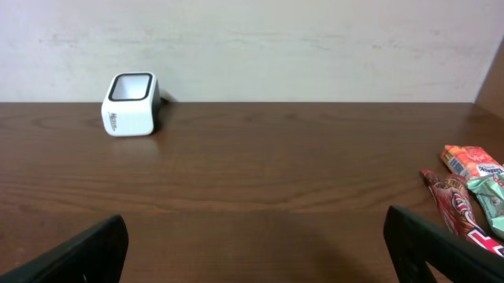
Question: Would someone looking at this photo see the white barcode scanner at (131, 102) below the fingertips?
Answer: no

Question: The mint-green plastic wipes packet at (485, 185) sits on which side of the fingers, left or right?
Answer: right

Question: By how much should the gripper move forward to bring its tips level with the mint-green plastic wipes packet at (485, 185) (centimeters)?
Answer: 20.5cm

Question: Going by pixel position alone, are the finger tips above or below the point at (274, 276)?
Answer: above

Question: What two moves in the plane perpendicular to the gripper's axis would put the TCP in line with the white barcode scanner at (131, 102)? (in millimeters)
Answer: left: 214mm; down: 56mm

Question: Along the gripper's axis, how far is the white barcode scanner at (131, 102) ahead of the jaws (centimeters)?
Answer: 37.0cm

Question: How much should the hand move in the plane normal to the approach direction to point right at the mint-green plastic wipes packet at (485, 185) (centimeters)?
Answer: right: 30.5cm; down: 11.9cm

